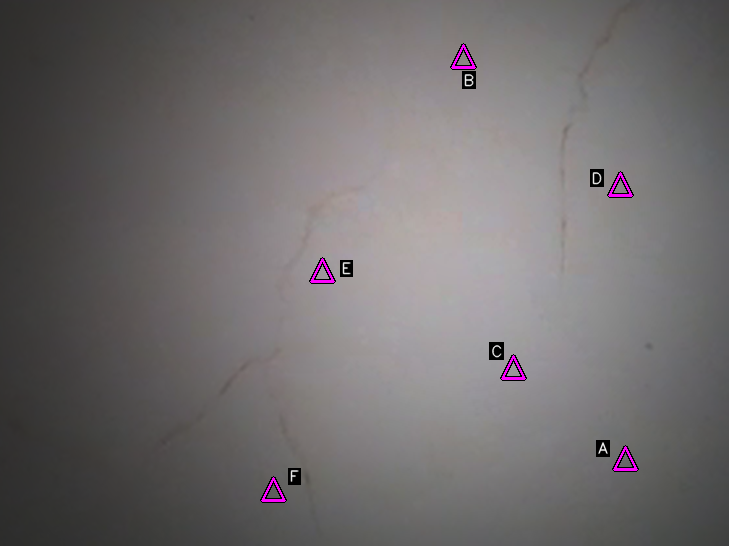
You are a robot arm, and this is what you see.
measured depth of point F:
27.5 centimetres
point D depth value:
38.9 centimetres
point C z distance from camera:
33.7 centimetres
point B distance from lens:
35.2 centimetres
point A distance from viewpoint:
36.1 centimetres
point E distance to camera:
29.8 centimetres
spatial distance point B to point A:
14.8 centimetres
